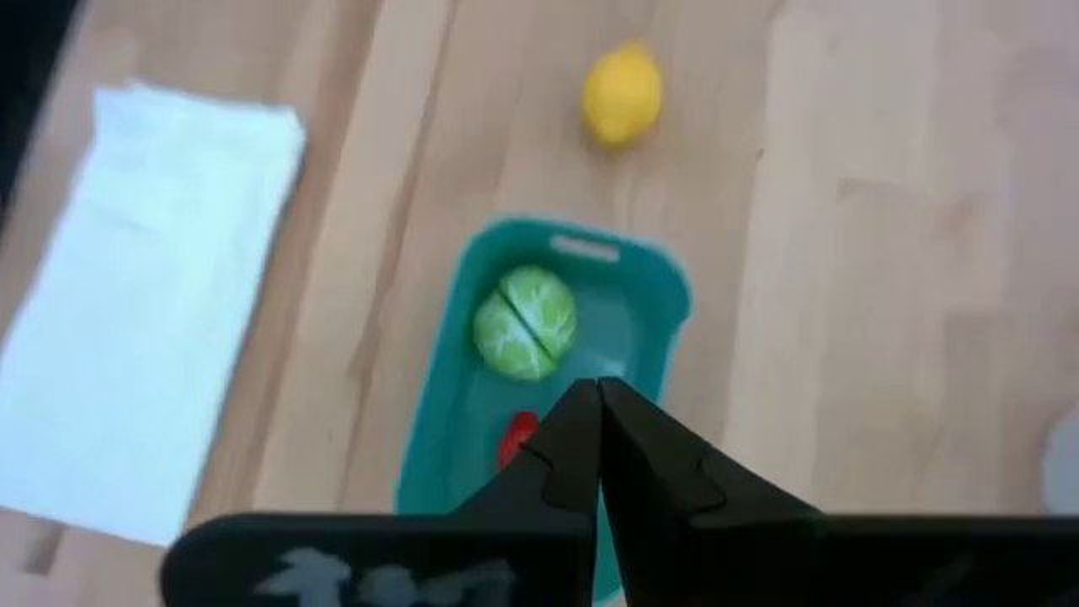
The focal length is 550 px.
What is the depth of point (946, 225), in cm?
29.9
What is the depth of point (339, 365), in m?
0.292
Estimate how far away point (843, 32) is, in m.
0.321
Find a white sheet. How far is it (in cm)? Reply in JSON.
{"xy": [125, 336], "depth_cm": 28.9}
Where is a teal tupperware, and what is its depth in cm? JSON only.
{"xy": [624, 279], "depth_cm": 27.4}
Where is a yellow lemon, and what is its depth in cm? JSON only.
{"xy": [624, 85], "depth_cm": 27.9}
